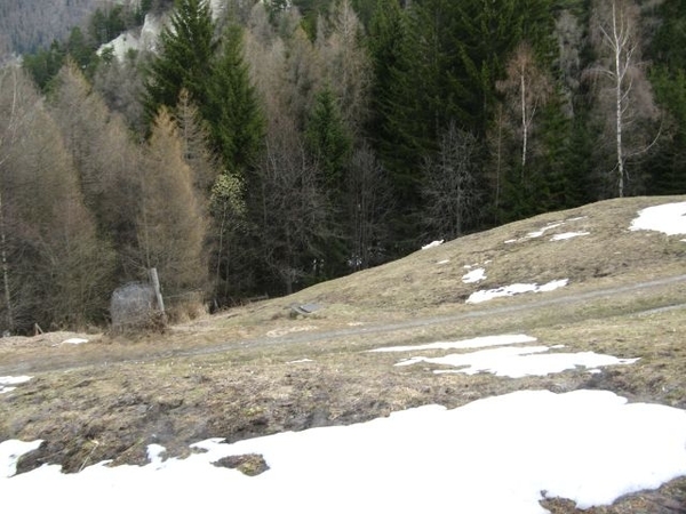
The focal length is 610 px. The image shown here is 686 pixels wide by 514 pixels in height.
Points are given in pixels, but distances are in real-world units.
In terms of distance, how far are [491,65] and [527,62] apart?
256 cm

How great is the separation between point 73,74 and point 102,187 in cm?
891

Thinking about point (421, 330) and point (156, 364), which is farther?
point (421, 330)

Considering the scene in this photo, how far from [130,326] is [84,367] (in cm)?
310

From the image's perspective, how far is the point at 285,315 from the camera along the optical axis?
2042cm

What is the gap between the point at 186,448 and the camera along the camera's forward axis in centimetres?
611

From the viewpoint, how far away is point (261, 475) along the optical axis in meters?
5.31

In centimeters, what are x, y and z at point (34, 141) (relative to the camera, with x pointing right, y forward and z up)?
(-1599, 3181, 602)

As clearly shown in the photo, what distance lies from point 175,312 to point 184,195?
11172mm

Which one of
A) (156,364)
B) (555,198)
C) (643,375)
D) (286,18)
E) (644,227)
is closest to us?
(643,375)

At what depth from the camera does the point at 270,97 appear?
4800cm

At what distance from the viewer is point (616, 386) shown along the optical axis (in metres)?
6.42

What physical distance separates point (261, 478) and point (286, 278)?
36525 mm

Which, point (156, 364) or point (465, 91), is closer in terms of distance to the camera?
point (156, 364)

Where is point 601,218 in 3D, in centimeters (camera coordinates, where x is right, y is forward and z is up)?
(1005, 2378, 149)

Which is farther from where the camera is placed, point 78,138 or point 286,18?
point 286,18

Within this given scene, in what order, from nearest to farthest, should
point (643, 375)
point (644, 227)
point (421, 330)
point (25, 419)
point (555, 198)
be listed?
point (643, 375)
point (25, 419)
point (421, 330)
point (644, 227)
point (555, 198)

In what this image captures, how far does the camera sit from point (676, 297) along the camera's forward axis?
13633 millimetres

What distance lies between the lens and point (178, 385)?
806 centimetres

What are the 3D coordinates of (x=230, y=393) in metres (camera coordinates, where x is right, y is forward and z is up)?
(-1.36, 7.42, -1.65)

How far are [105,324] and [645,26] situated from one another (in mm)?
44174

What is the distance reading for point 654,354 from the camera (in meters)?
7.36

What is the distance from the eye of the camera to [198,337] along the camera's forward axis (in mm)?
16703
